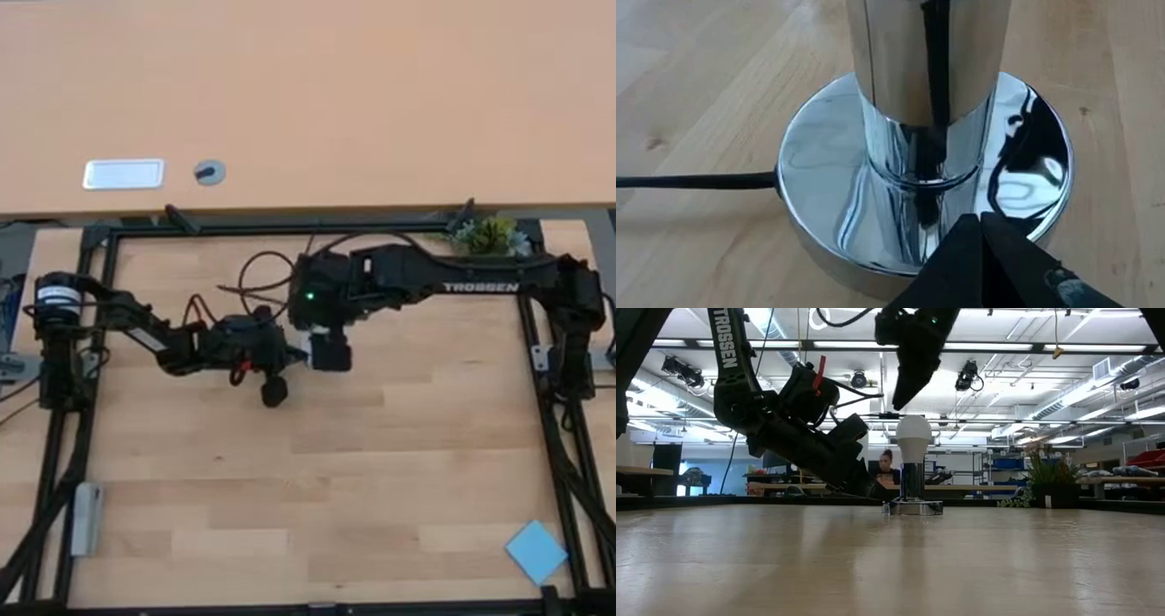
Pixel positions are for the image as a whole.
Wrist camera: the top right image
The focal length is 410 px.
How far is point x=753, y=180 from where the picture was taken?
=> 152 mm
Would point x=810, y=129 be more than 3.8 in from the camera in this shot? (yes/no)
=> Yes
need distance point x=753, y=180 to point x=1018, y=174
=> 93 mm
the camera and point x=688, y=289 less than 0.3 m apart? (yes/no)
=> Yes
